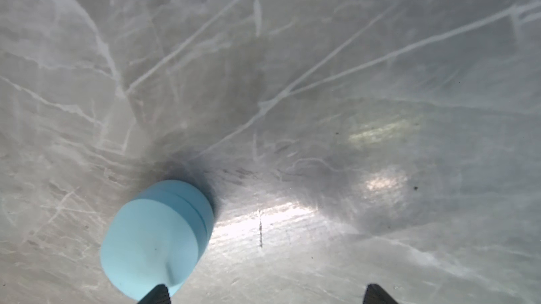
> From the image, estimate how long the light blue charging case really is.
(1) 5.9 centimetres
(2) 3.2 centimetres
(3) 1.7 centimetres
1
> the light blue charging case, width
(1) 1.8 centimetres
(2) 3.8 centimetres
(3) 0.8 centimetres
(4) 8.2 centimetres
2
> The light blue charging case is how far from the camera?
(1) 9.4 centimetres
(2) 4.3 centimetres
1
